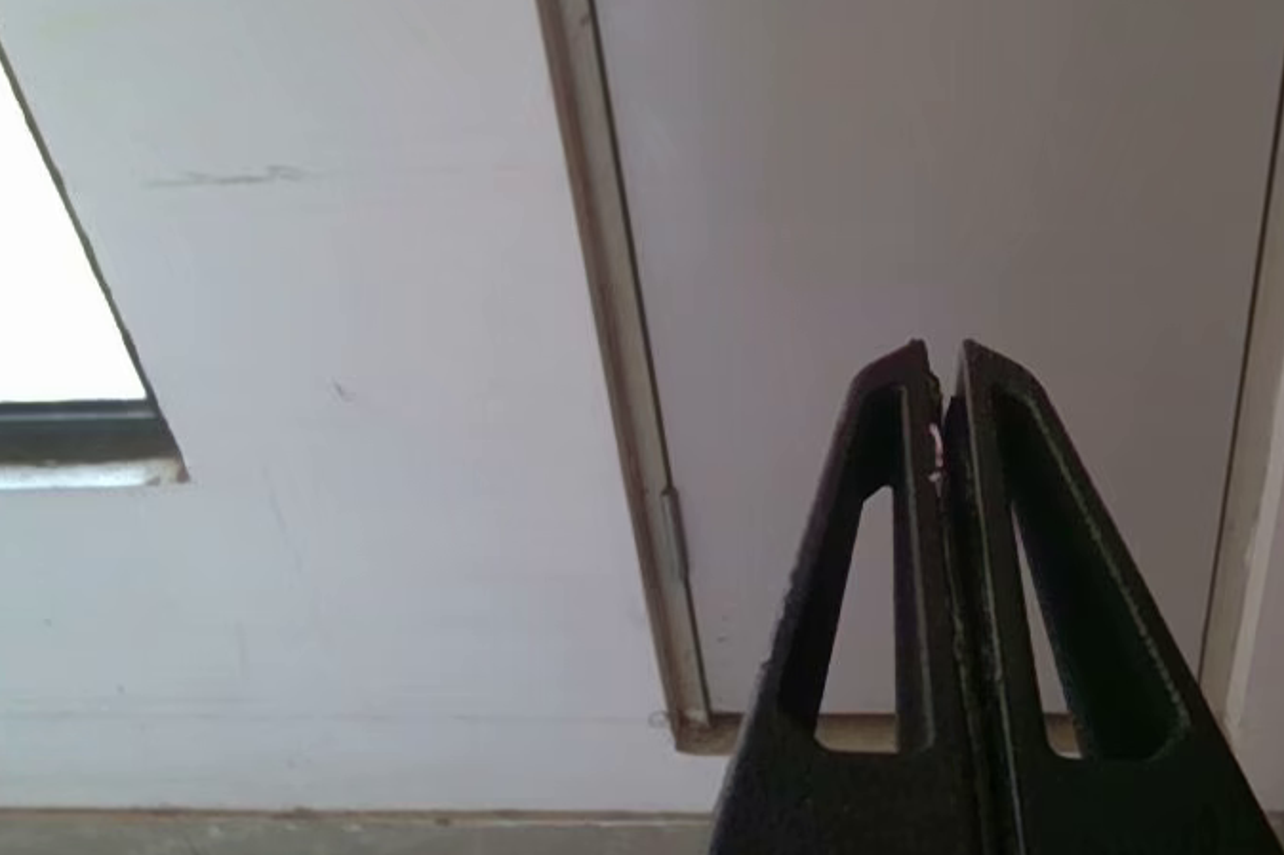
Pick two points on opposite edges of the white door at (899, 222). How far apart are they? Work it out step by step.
Real size ≈ 49.9 cm
Edges: (631, 222), (1260, 222)
Apparent size = 1260 - 631 = 629 px
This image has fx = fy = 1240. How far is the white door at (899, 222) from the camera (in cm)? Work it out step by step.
Distance = focal length × real size / apparent size = 1240 × 49.9 / 629 = 98.4 cm
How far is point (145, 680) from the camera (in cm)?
133.7
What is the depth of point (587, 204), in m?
0.995
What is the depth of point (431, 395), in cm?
108.6
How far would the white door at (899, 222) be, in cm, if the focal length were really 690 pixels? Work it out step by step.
Distance = focal length × real size / apparent size = 690 × 49.9 / 629 = 54.7 cm
